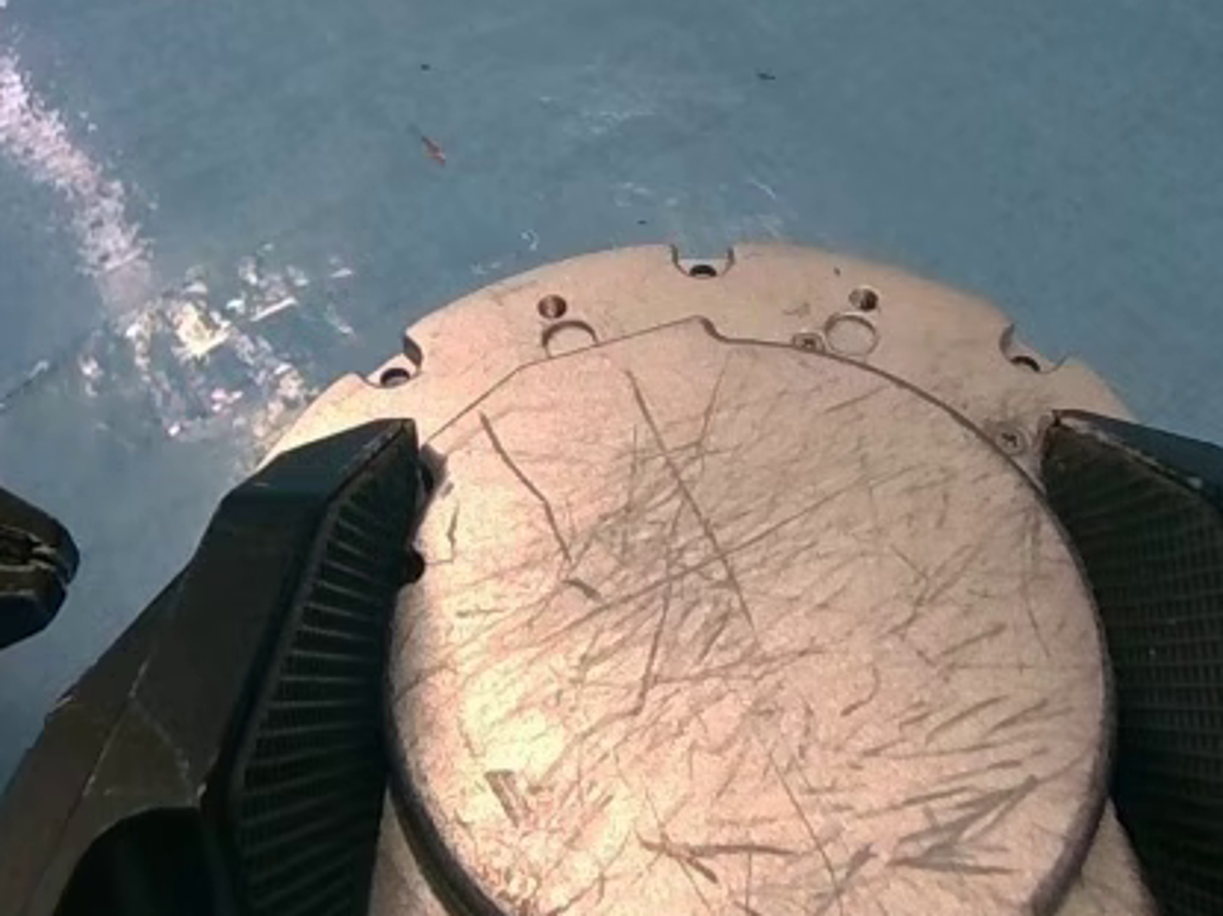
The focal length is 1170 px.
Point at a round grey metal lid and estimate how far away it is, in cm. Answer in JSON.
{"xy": [750, 684], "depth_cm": 8.5}
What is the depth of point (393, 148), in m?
0.210
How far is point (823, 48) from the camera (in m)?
0.220
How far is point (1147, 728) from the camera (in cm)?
8.2
